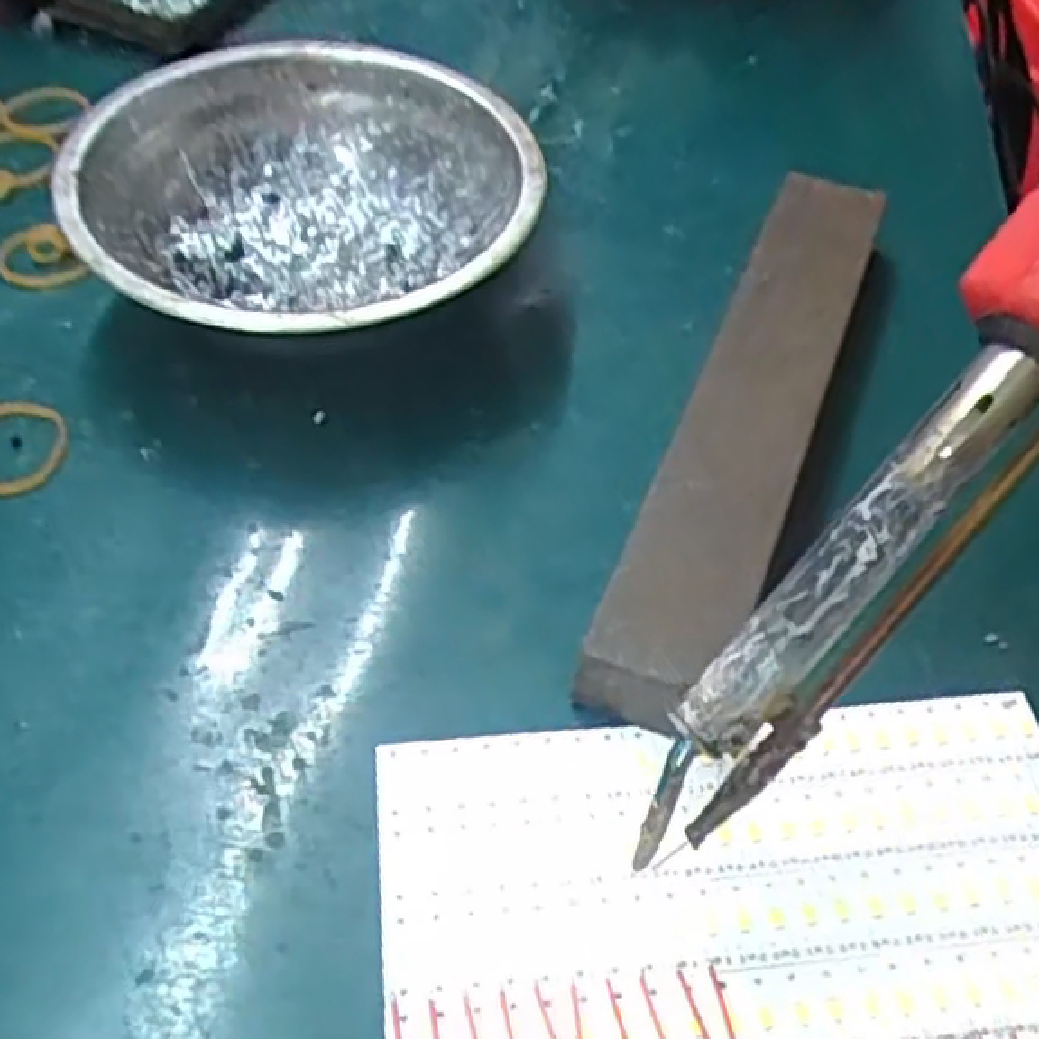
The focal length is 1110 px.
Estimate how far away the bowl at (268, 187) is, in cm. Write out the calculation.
Opposite edges: (49, 187), (548, 187)
Physical size ≈ 14.0 cm
Apparent size = 548 - 49 = 499 px
Distance = focal length · physical size / apparent size = 1110 · 14.0 / 499 = 31.1 cm
